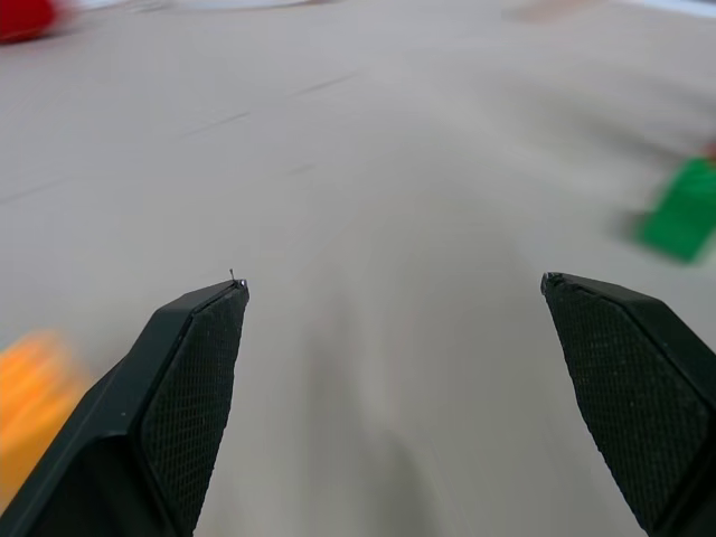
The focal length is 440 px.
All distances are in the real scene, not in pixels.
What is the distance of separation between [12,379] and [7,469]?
0.079 feet

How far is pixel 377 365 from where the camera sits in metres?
0.174

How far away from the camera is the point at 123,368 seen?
64mm

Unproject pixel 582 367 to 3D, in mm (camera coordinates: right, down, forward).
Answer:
(43, 19, 85)

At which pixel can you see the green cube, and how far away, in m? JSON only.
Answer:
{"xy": [680, 212], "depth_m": 0.205}

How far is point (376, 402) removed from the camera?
16.2 cm

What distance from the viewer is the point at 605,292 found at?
0.082m

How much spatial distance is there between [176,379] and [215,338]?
0.016 metres

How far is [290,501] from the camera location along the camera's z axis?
13.0 centimetres

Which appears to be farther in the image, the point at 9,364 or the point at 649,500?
the point at 9,364

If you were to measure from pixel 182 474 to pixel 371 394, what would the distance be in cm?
10.6

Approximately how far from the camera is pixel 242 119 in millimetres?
329

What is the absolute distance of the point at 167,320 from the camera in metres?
0.073

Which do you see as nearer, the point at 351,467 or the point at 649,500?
the point at 649,500

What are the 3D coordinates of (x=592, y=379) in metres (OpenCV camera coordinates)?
(0.043, 0.021, 0.082)

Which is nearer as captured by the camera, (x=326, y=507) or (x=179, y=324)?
(x=179, y=324)

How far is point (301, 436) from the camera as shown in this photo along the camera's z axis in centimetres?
14.9
